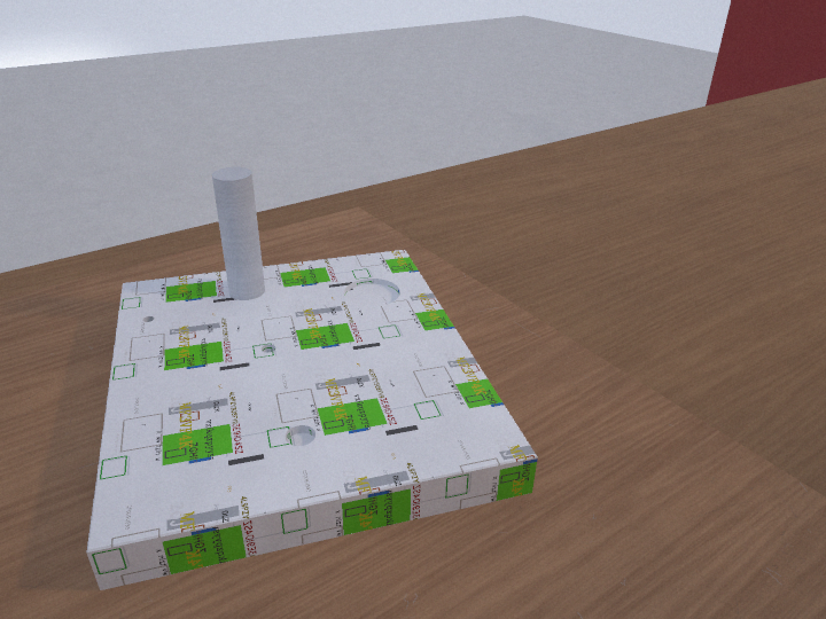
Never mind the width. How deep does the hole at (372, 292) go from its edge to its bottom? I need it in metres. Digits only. 0.003
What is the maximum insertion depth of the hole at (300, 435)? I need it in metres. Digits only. 0.004
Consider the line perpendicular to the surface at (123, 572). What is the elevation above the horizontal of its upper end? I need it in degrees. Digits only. 0
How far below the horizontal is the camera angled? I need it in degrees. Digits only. 32
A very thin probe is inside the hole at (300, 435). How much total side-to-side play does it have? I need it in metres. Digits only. 0.011
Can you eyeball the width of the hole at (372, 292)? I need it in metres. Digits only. 0.026
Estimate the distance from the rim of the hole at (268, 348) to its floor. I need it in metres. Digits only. 0.003
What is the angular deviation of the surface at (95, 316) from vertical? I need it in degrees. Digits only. 90
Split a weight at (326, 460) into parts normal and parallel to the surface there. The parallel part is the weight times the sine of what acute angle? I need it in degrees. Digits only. 0
